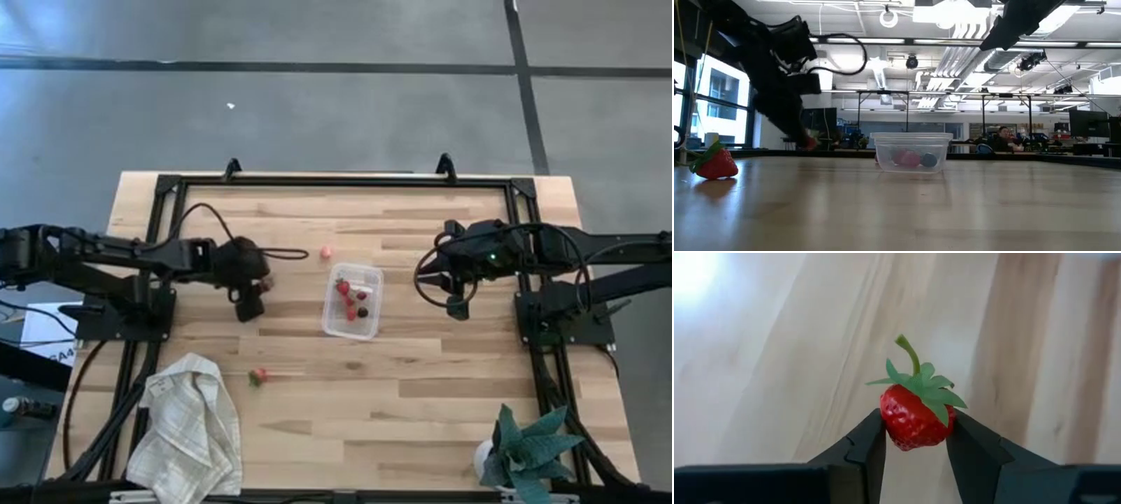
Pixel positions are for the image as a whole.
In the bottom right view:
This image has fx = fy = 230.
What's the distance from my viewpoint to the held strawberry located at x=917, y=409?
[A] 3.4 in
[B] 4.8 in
A

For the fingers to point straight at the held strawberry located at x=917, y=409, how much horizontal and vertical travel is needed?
0.1 in left; 0.6 in up

